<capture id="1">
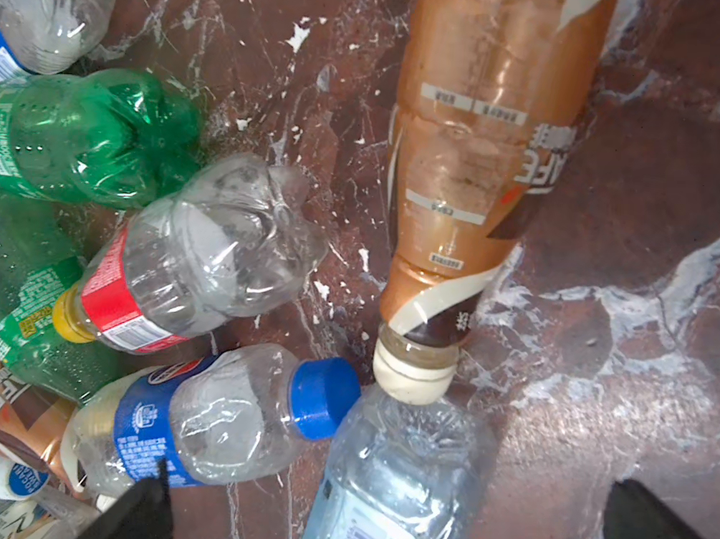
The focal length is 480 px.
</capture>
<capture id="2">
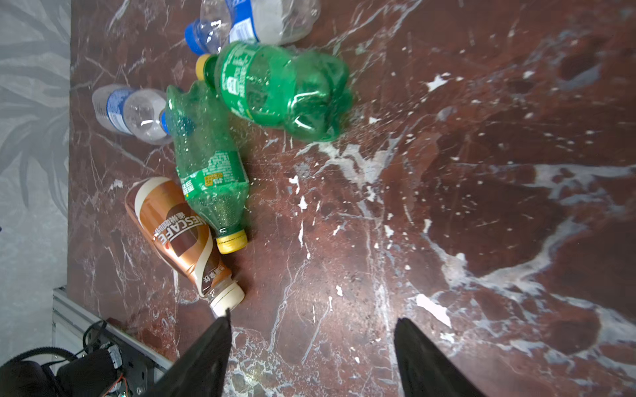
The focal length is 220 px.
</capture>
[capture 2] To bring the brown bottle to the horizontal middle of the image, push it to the right.
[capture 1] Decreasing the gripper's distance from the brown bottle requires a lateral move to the right.
